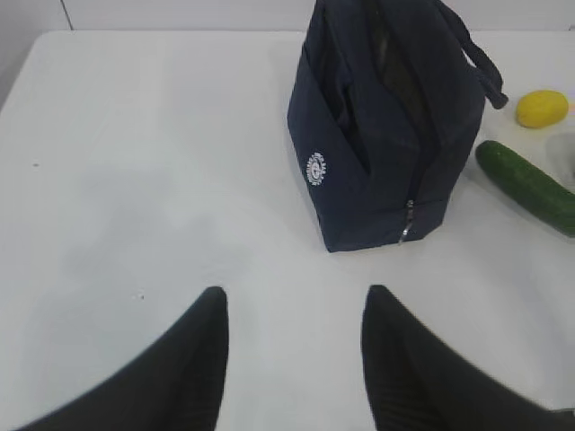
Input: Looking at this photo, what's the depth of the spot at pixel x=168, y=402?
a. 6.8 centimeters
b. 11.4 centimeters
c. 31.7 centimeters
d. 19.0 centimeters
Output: a
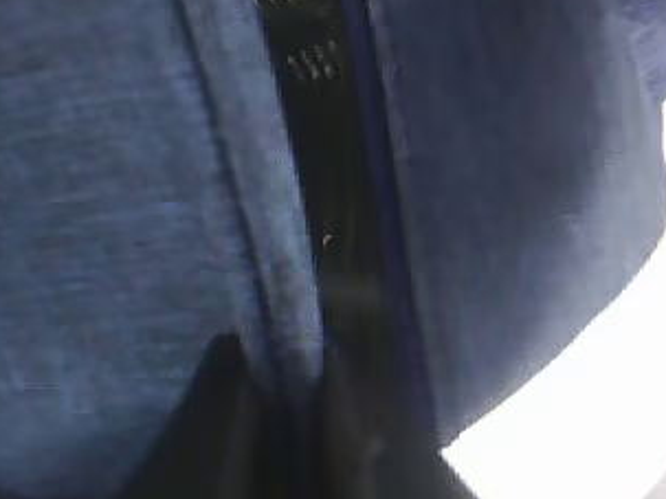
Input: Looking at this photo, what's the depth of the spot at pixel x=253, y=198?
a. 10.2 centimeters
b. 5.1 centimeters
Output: a
